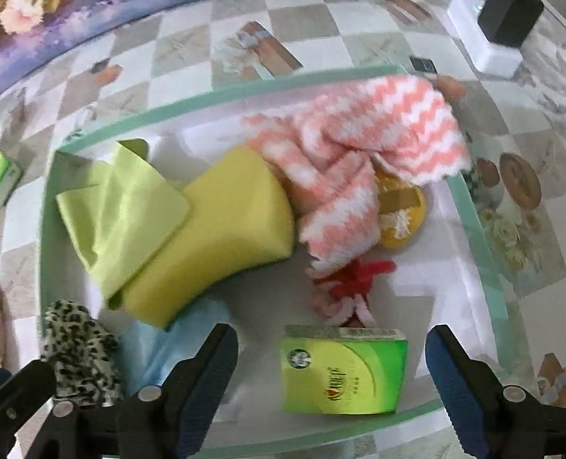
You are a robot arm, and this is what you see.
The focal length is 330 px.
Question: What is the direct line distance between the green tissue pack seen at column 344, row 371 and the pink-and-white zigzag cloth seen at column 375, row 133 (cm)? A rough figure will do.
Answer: Around 14 centimeters, point to point.

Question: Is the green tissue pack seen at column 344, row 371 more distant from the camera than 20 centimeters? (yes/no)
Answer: no

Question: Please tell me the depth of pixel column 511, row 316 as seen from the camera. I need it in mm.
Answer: 176 millimeters from the camera.

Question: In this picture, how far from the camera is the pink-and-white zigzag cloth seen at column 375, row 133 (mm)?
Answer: 184 millimeters or so.

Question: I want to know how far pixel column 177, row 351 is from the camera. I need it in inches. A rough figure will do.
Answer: The depth is 7 inches.

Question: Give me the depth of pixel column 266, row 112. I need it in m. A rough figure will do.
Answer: Pixel column 266, row 112 sits about 0.24 meters away.

